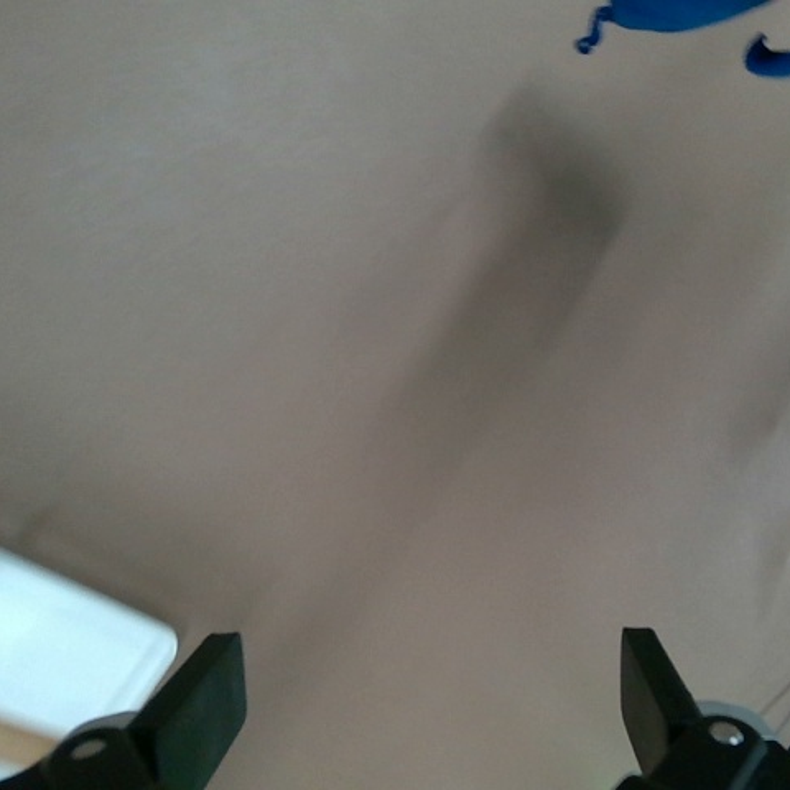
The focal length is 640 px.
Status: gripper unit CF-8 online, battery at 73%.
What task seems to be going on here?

It's not clear, as the gripper is open with nothing between its fingers.

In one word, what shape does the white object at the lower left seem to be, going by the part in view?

Rectangular

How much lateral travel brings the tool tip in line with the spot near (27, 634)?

left 21.6 centimetres

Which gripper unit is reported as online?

Unit CF-8

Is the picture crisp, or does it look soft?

It looks soft and slightly blurry, especially across the plain pale surface.

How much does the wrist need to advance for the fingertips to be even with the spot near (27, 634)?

14.8 centimetres

